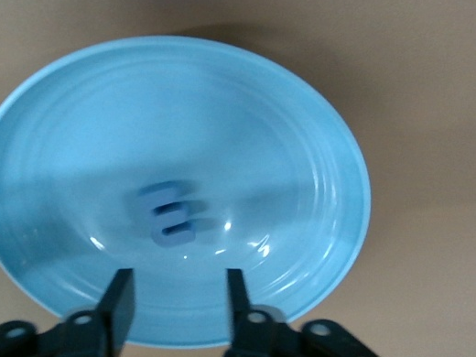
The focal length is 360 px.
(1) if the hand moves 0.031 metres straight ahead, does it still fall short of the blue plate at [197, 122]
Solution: No
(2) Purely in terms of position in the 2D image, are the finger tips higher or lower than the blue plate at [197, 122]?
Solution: Lower
